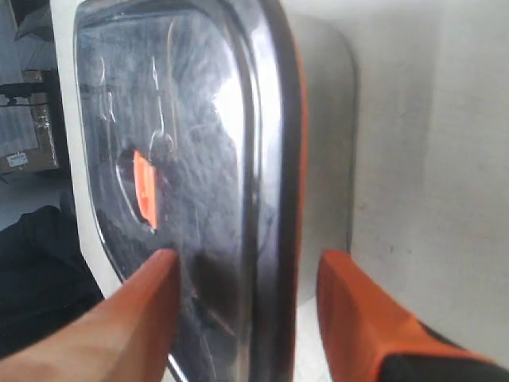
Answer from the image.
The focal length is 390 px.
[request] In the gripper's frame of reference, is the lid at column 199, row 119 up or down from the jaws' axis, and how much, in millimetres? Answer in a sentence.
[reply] It's 47 millimetres up.
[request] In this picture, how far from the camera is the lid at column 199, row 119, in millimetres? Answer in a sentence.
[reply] It's roughly 114 millimetres from the lens.
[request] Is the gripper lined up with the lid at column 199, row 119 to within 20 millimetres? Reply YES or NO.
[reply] NO
